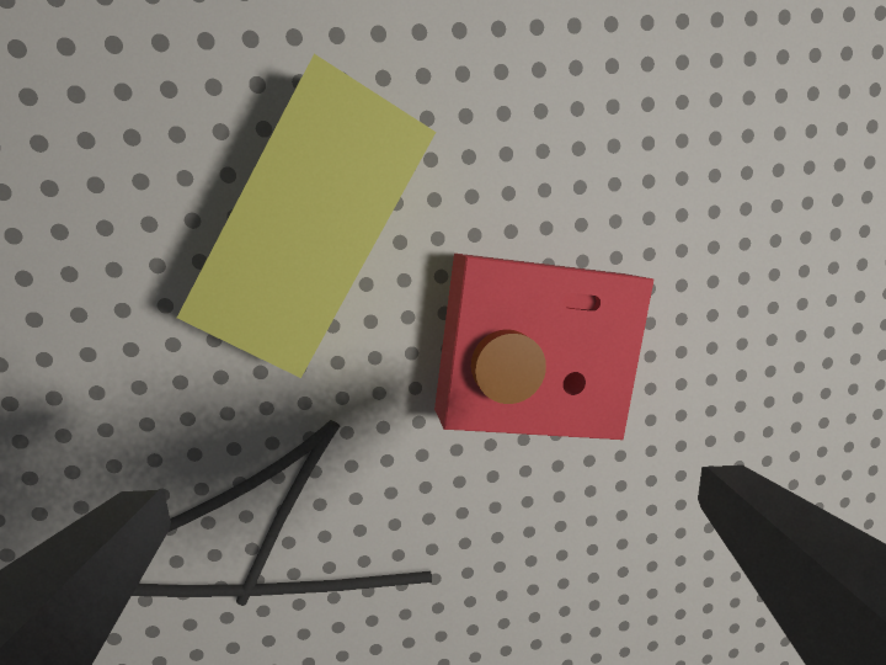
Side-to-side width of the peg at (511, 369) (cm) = 2.3
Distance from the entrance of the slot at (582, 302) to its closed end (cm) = 0.4
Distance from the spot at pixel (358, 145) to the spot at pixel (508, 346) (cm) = 7.4
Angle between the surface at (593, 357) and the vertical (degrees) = 90
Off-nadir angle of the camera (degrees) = 15
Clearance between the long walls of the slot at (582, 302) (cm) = 0.5
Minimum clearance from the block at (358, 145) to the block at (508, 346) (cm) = 2.7
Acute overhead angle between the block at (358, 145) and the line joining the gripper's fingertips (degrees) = 58
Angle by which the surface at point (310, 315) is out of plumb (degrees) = 90
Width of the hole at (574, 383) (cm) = 0.8
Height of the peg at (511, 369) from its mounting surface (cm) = 0.7
